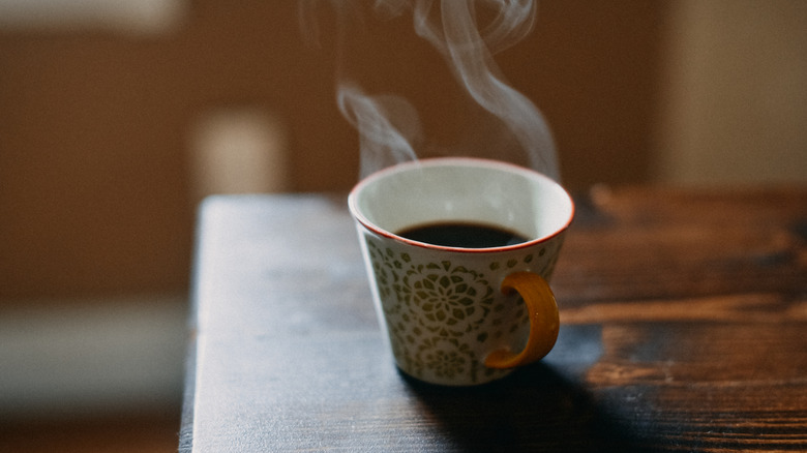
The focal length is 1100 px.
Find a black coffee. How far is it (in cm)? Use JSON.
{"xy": [462, 235], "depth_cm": 51.7}
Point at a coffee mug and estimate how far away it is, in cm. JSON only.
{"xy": [461, 264], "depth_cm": 45.5}
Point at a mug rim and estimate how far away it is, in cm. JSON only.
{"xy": [459, 163], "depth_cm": 54.6}
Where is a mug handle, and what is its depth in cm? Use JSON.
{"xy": [537, 321], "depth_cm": 45.1}
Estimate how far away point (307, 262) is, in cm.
61.6
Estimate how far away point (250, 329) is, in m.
0.545
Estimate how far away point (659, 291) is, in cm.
58.5
